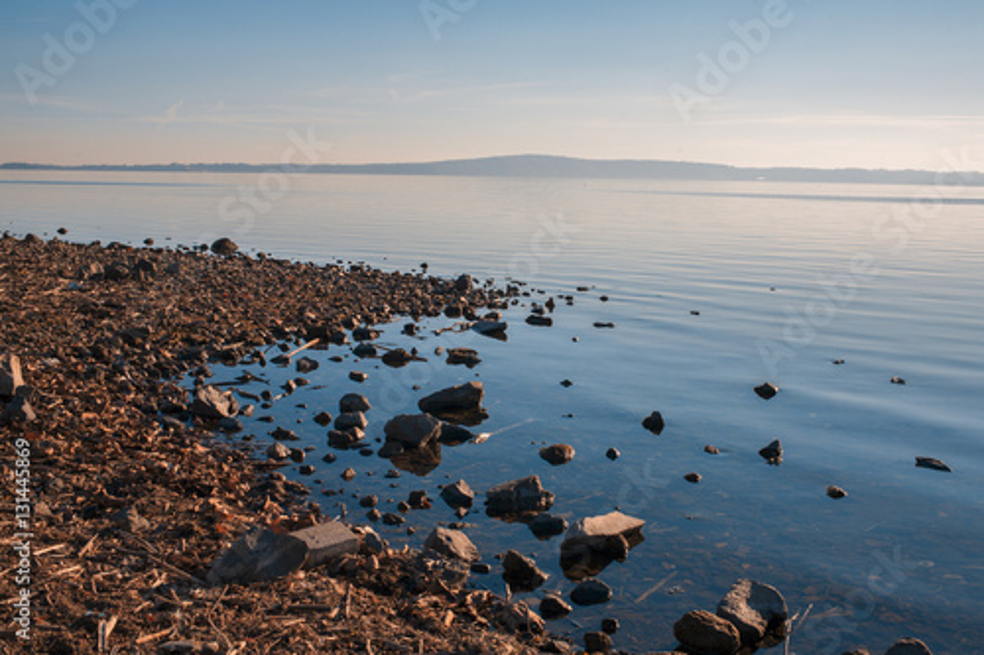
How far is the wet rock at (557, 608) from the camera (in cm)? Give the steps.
Endpoints: (539, 607), (571, 607)
Real size: about 34.4 cm
Size in pixels = 571 - 539 = 32 px
Focal length: about 740 px
Distance from the camera = focal length * real size / size in pixels = 740 * 34.4 / 32 = 795.5 cm
